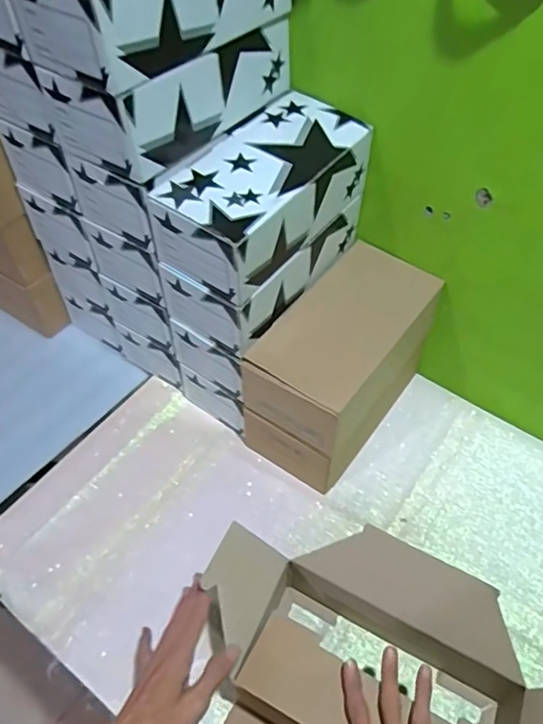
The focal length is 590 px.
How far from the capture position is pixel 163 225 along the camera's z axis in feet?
2.090

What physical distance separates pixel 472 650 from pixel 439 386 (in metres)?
0.431

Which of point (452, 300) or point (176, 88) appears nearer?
point (176, 88)

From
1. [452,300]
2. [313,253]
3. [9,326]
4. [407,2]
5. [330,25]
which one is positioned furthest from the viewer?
[9,326]

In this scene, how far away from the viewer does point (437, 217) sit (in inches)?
29.26

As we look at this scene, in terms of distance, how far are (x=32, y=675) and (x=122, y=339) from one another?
102.0 cm

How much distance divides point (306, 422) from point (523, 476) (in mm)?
348

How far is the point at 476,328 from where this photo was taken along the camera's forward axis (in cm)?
84.7

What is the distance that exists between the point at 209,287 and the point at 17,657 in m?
1.261

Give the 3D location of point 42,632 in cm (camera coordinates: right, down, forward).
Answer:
(-27.5, 32.6, 72.4)

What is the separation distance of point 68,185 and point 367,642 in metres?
0.649

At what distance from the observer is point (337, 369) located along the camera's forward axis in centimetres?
70.3

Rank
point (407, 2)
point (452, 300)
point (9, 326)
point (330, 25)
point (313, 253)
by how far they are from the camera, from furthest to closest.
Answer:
1. point (9, 326)
2. point (452, 300)
3. point (313, 253)
4. point (330, 25)
5. point (407, 2)

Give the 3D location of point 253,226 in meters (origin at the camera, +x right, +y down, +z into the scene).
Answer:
(-0.017, -0.138, 0.602)

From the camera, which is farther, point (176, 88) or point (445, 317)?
point (445, 317)

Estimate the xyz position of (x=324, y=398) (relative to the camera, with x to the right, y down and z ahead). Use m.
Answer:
(0.063, 0.043, 0.685)

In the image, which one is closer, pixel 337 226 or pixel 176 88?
pixel 176 88

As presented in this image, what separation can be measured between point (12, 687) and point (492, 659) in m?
1.296

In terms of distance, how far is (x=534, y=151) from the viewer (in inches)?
24.35

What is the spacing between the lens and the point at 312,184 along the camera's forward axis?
0.653 metres

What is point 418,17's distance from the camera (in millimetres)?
602

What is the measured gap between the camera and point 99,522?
80.3 cm

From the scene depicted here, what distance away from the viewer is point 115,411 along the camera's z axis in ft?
2.996
